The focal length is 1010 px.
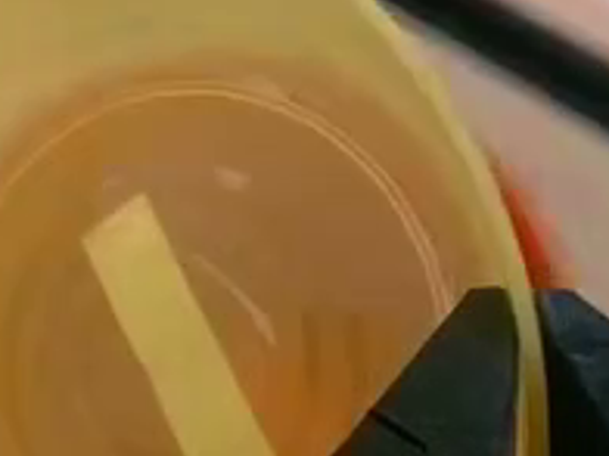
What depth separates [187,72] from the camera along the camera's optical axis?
145mm

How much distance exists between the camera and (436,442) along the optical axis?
7.1 centimetres

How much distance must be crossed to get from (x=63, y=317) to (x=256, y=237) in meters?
0.03

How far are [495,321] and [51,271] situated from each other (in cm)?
8.0

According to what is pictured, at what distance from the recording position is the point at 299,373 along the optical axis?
0.484ft

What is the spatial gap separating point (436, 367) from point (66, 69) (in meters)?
0.08

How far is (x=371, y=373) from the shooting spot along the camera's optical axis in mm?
146

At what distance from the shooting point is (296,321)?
147mm

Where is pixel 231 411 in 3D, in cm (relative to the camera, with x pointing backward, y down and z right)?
(-14.9, 2.6, -1.0)

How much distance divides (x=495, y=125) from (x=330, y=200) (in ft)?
0.28

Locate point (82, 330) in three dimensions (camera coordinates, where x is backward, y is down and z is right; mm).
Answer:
(-153, 15, -31)

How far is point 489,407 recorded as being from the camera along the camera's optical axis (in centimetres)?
7.7

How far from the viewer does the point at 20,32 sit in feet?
0.47

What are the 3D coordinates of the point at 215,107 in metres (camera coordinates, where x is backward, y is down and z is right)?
(-0.146, -0.017, -0.012)

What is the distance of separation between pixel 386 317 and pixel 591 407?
2.65 inches

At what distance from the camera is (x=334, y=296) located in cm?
14.6

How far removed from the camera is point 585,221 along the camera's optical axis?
0.21m
